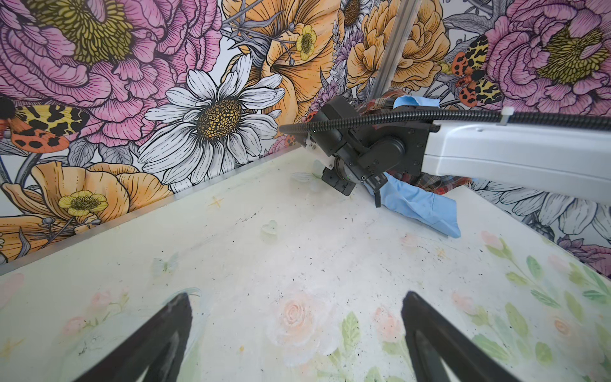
### What's the depth to point [147, 314]?
Around 32.8 cm

### If you measured from the camera, how much farther would point [291, 96] be than point [53, 212]?
Around 17.8 cm

### Depth estimate for point [197, 137], please.
Around 46.0 cm

### Between point [147, 314] and point [291, 96], how far is it?
Around 50.4 cm

### Distance of point [51, 133] from the lens?
Around 31.5 cm

